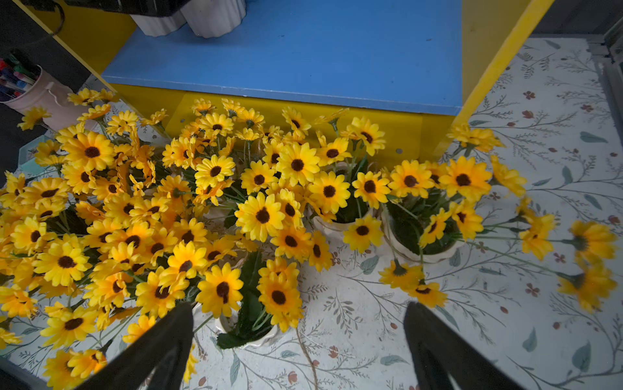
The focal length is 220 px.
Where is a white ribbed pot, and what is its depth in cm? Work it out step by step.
Pixel: (213, 17)
Edges: (185, 19), (242, 19)
Apparent size = 242 - 185 = 57 px
Physical size: about 7.9 cm
Depth = focal length * physical size / apparent size = 220 * 7.9 / 57 = 30.5 cm
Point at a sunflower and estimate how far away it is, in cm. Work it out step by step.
Pixel: (364, 232)
Edges: (344, 242), (380, 227)
Apparent size = sqrt((380 - 344)^2 + (242 - 227)^2) = 39 px
Physical size: about 3.5 cm
Depth = focal length * physical size / apparent size = 220 * 3.5 / 39 = 19.7 cm
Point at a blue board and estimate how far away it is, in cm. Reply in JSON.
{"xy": [362, 53], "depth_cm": 26.5}
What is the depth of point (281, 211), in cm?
20.0
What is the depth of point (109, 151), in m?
0.23
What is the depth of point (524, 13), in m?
0.14
